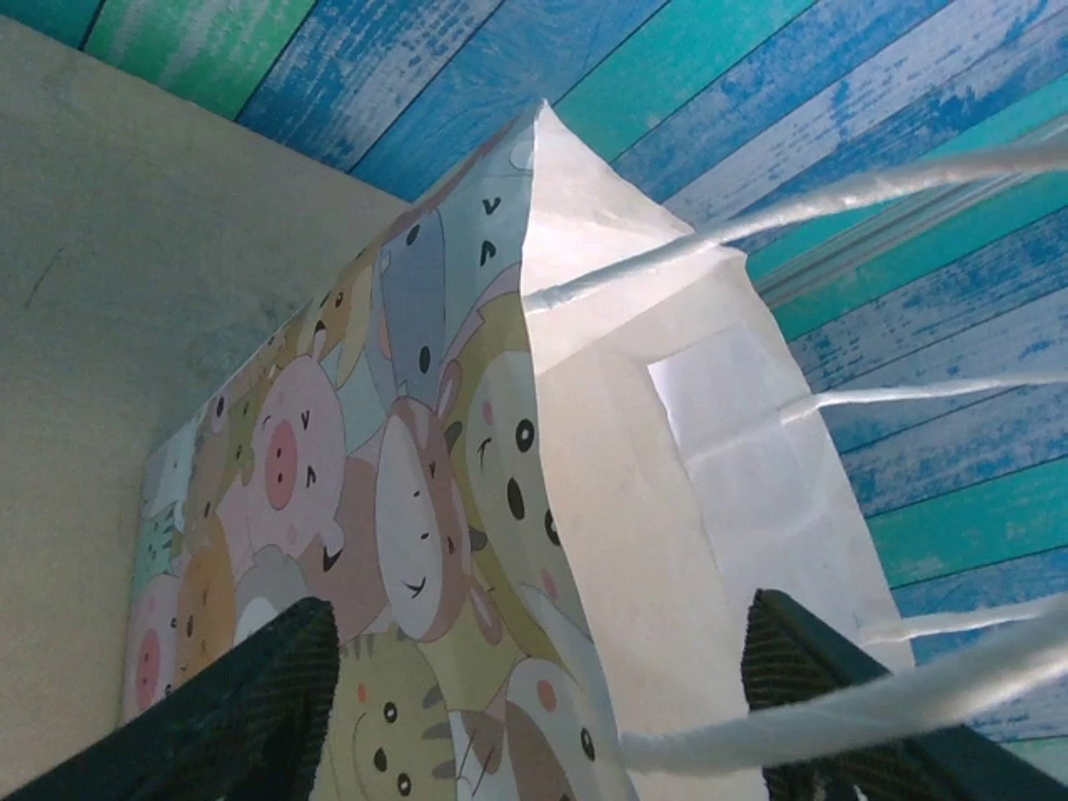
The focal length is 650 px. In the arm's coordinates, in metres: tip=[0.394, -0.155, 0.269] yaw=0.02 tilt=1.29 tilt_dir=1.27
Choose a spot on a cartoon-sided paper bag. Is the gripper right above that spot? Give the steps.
Cartoon-sided paper bag: at (434, 501)
Where the gripper would land: below the image
Error right in the image ≈ 0.004 m
Error up in the image ≈ 0.036 m
Image right, in the arm's axes = (cos(yaw), sin(yaw)) = (cos(0.02), sin(0.02)) = (1.000, 0.020)
Image up, in the arm's axes = (-sin(yaw), cos(yaw)) = (-0.020, 1.000)
Move = error right · image right + error up · image up = 0.004 · (1.000, 0.020) + 0.036 · (-0.020, 1.000) = (0.003, 0.036) m
New position = tip + move = (0.394, -0.155) + (0.003, 0.036) = (0.397, -0.119) m
Distance to move = √(0.003² + 0.036²) = 0.036 m
Lined up (within 0.02 m)? 0.036 ≥ 0.02, so no
